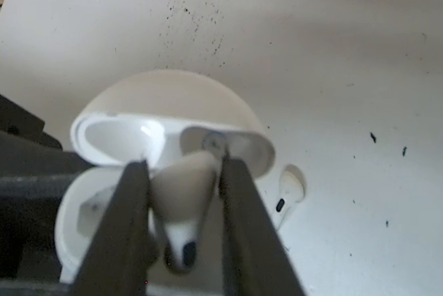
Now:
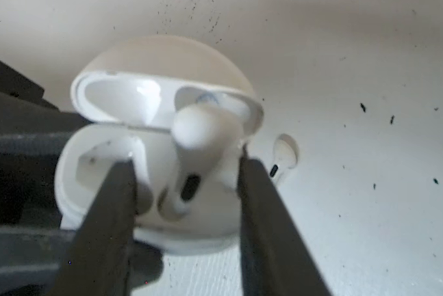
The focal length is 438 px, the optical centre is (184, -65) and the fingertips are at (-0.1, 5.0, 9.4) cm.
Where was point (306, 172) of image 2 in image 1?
[315, 207]
